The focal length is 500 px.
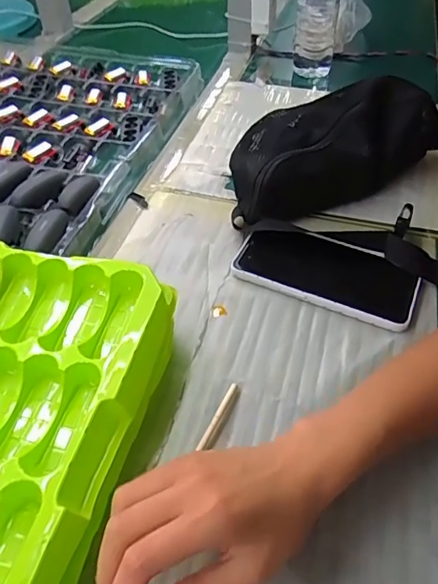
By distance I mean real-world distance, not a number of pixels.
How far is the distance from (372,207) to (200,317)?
228 mm

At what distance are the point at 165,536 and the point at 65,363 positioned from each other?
136 mm

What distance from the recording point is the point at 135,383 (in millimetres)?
337

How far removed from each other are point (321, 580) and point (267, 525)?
0.234ft

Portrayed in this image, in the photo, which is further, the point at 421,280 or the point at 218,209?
the point at 218,209

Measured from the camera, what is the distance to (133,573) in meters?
0.247

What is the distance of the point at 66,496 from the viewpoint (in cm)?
29.6

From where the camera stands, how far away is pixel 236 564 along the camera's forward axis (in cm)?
26.8

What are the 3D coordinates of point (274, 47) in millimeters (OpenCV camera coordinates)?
(97, -428, 829)

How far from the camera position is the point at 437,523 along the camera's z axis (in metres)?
0.324

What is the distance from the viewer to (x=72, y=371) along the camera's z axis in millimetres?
343

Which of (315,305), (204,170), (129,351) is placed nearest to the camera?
(129,351)

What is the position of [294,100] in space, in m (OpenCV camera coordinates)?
(0.112, -0.285, 0.712)

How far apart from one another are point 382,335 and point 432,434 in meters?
0.098

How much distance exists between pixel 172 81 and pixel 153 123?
0.388 feet

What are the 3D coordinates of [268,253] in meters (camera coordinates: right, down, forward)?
(0.048, -0.038, 0.470)

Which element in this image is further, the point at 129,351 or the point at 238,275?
the point at 238,275

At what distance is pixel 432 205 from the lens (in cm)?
52.0

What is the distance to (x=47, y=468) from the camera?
329 mm

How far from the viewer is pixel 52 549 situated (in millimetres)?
278

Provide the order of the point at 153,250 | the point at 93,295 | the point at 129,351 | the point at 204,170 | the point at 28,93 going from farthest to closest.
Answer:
the point at 28,93 > the point at 204,170 > the point at 153,250 > the point at 93,295 > the point at 129,351

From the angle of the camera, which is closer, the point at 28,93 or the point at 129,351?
the point at 129,351

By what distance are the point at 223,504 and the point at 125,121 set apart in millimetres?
500
